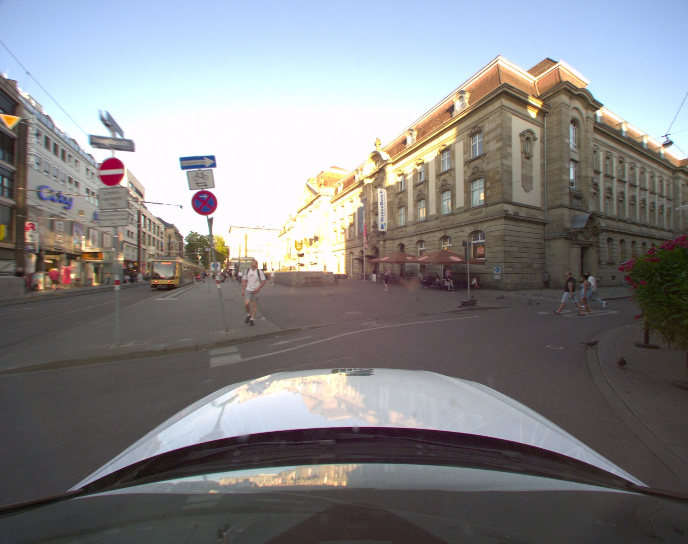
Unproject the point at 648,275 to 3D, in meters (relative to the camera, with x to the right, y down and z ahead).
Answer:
(3.62, 0.06, 3.11)

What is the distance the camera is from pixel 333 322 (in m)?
7.97

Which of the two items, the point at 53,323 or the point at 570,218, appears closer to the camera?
the point at 53,323

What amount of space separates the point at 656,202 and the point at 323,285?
1851 inches

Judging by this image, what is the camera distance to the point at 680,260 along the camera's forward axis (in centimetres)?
290

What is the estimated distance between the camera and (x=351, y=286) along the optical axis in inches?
923

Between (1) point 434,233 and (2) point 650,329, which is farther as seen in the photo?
(1) point 434,233

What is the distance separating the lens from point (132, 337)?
572 centimetres

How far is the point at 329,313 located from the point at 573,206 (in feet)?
89.1

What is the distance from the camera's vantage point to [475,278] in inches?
882

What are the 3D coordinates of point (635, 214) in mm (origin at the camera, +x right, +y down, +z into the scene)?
(36174, -6980, 32495)

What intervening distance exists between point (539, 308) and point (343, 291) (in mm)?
11525

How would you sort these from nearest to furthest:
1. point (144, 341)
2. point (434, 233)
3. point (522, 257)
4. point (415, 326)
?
point (144, 341), point (415, 326), point (522, 257), point (434, 233)

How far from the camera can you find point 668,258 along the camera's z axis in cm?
293

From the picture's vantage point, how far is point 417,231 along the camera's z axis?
31.2 m

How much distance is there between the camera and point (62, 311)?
1106 centimetres

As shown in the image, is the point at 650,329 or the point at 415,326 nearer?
the point at 650,329

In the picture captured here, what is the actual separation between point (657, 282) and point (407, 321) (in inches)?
219

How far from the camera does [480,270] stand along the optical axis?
23740 millimetres

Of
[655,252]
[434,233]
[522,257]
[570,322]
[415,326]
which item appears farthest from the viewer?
[434,233]

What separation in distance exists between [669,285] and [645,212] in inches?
1890

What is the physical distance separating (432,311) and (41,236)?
42.2 meters

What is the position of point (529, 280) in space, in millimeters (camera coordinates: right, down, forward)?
(16096, 867, 22900)
